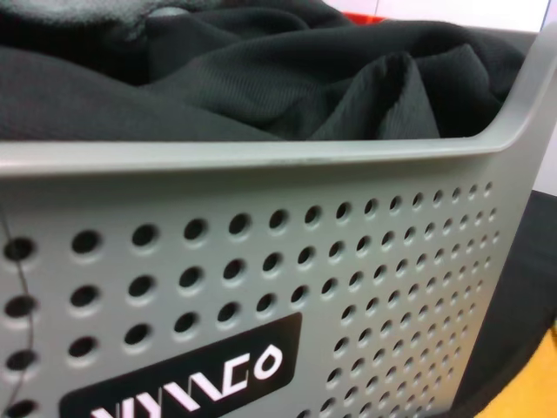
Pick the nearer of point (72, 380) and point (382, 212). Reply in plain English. Point (72, 380), I think.
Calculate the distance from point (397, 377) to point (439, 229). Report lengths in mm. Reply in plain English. About 53 millimetres apart.
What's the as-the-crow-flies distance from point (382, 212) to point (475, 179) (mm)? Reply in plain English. About 45 millimetres apart.
